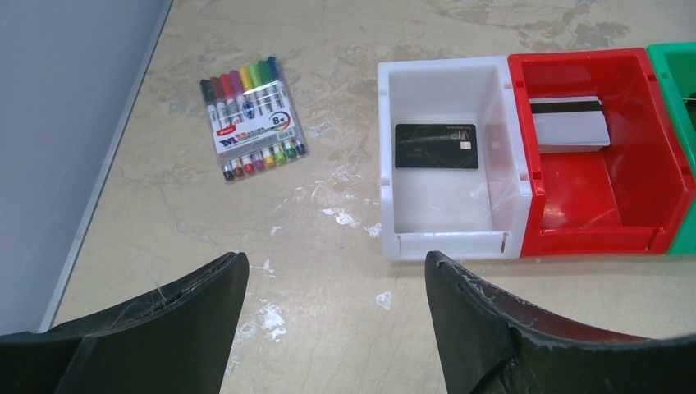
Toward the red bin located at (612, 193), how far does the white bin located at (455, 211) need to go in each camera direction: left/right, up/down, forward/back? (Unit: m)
Right 0.153 m, up 0.018 m, back 0.013 m

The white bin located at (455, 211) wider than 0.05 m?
Yep

